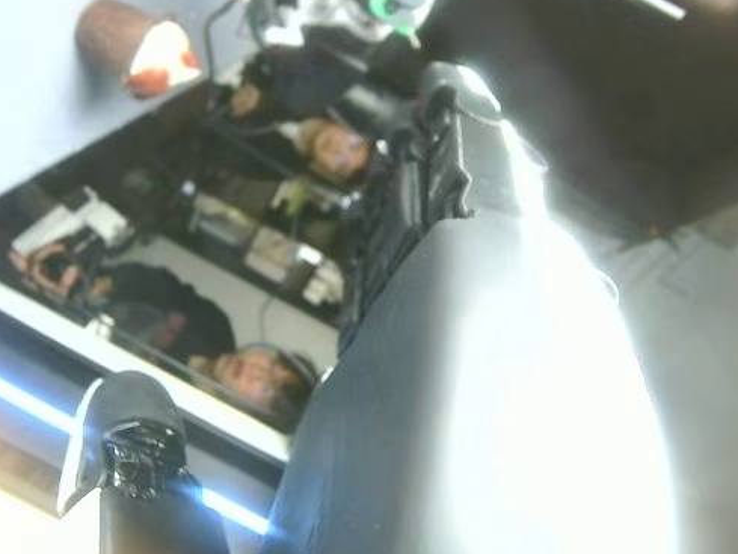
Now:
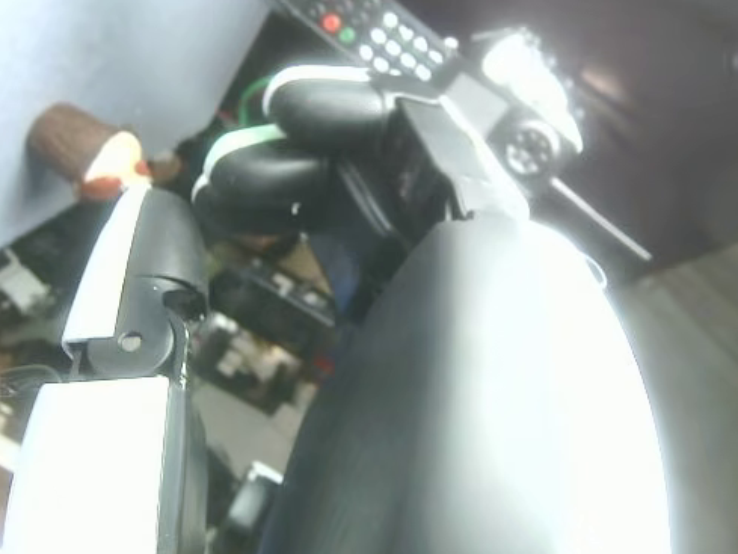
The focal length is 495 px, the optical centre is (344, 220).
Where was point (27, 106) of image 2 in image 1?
out of view
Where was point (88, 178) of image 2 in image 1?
[134, 71]
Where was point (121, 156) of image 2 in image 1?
[166, 47]
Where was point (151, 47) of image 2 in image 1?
out of view
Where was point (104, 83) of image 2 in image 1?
out of view
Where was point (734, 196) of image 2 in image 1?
out of view
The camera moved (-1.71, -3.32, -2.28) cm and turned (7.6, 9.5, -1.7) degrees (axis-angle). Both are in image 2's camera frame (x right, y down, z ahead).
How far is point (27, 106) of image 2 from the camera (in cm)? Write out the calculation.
Match in image 1: out of view, so can't triangulate
Depth ≈ 33.2 cm
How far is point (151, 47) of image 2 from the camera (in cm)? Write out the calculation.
Match in image 1: out of view, so can't triangulate
Depth ≈ 45.3 cm
